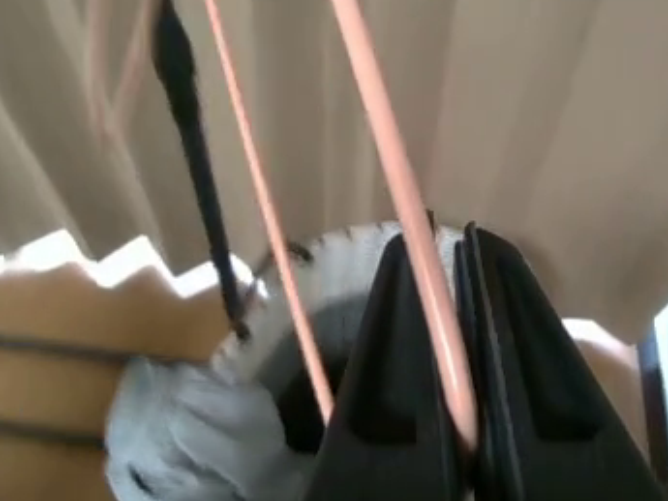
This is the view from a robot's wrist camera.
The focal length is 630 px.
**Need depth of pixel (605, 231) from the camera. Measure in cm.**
95.6 cm

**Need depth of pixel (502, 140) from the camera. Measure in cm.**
83.0 cm

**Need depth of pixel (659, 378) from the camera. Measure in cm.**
110.6 cm

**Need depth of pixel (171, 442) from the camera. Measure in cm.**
63.7 cm

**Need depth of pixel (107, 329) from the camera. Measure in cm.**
126.5 cm

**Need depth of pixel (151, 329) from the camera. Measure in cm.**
126.4 cm

